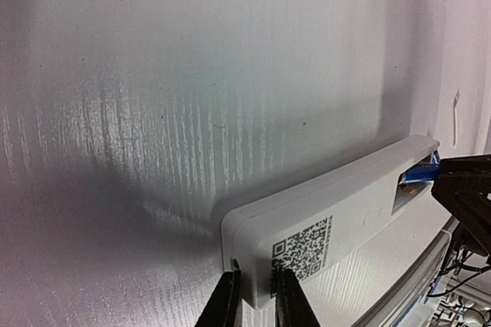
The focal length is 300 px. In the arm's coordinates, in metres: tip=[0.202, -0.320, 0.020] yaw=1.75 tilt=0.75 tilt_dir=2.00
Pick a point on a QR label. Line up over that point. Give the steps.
QR label: at (302, 248)
Spot straight below the gripper: (256, 284)
Gap right in the image ≈ 0.015 m
Gap up in the image ≈ 0.011 m
Image right, in the arm's axes = (cos(yaw), sin(yaw)) = (cos(1.75), sin(1.75)) = (-0.178, 0.984)
Image up, in the arm's axes = (-sin(yaw), cos(yaw)) = (-0.984, -0.178)
Move = gap right · image right + gap up · image up = 0.015 · (-0.178, 0.984) + 0.011 · (-0.984, -0.178) = (-0.013, 0.013) m
Target = tip + move = (0.202, -0.320) + (-0.013, 0.013) = (0.189, -0.307) m
Distance to move = √((-0.013)² + 0.013²) = 0.018 m
Lined up before the move (within 0.02 m)? 0.018 < 0.02, so yes
